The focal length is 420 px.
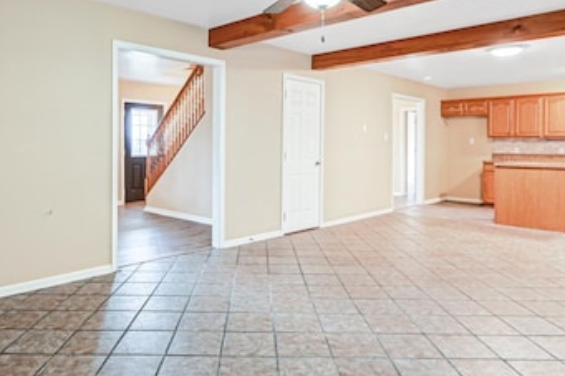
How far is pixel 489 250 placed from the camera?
206 inches

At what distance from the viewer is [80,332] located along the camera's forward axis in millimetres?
2744

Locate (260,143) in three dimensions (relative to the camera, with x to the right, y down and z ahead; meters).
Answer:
(-0.30, -0.59, 5.27)

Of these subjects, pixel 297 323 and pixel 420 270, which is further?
pixel 420 270

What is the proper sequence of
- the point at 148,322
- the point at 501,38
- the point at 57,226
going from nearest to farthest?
the point at 148,322 → the point at 57,226 → the point at 501,38

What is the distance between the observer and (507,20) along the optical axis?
169 inches

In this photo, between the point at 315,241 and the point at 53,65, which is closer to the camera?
the point at 53,65

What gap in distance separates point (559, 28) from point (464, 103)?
515cm

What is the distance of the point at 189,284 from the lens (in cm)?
373

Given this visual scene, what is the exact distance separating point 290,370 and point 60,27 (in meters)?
3.22

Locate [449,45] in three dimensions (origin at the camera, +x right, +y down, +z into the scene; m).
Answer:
(1.83, -1.60, 4.68)

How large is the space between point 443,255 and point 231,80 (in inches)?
124

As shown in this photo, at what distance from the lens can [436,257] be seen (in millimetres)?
4854

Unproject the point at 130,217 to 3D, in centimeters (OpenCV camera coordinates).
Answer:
(-256, 47, 682)

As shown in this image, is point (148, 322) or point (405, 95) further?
point (405, 95)

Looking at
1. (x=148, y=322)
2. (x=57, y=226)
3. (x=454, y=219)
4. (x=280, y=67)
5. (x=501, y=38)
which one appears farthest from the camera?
(x=454, y=219)

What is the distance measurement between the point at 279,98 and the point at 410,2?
2.61 meters

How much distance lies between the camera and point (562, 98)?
8.00 meters

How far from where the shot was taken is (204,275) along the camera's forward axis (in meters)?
3.96

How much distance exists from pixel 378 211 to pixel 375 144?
1.15 metres

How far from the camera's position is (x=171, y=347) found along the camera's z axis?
2615 mm

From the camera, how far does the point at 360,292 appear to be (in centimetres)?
369

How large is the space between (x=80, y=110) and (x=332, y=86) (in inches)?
153
